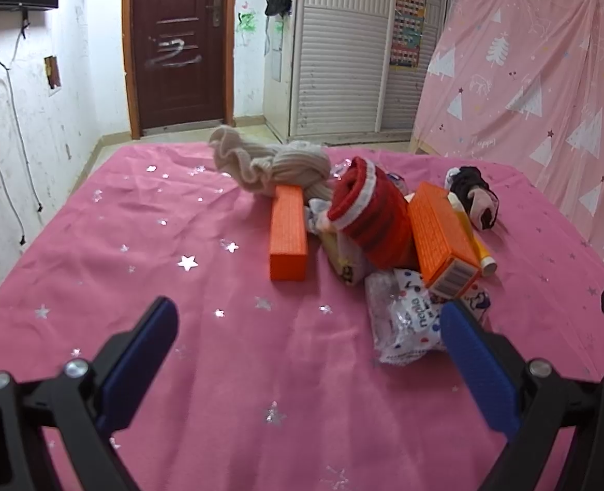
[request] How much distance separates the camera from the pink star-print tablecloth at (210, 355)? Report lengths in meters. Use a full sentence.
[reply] Relative to the camera, the pink star-print tablecloth at (210, 355) sits at a depth of 0.161 m.
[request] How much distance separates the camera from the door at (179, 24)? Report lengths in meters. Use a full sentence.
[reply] Relative to the camera, the door at (179, 24) sits at a depth of 1.909 m.
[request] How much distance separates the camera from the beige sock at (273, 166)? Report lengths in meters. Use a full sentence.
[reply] Relative to the camera, the beige sock at (273, 166) sits at a depth of 0.261 m.
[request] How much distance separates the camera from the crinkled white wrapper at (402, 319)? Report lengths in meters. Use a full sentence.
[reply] Relative to the camera, the crinkled white wrapper at (402, 319) sits at a depth of 0.154 m.
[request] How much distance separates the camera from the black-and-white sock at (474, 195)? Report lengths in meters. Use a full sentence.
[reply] Relative to the camera, the black-and-white sock at (474, 195) sits at a depth of 0.259 m.
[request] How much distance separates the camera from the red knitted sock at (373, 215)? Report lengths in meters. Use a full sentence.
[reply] Relative to the camera, the red knitted sock at (373, 215) sits at a depth of 0.169 m.
